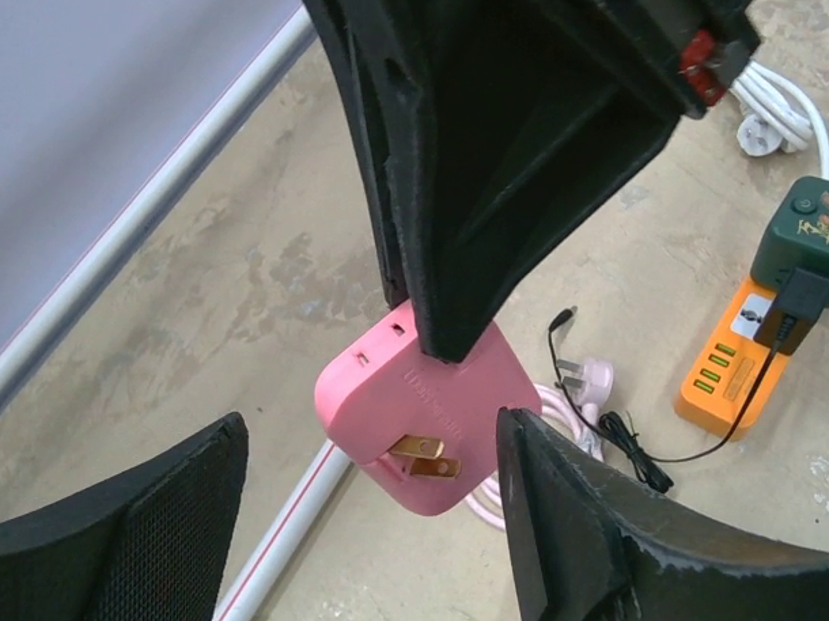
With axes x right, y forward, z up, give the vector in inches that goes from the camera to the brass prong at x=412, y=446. [0.0, 6.5, -1.4]
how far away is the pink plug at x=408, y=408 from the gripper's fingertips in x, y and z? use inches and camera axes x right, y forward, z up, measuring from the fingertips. [0.3, 0.5, 0.0]
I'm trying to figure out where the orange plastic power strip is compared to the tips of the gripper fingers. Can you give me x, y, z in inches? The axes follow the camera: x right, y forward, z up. [8.4, 9.4, -0.5]
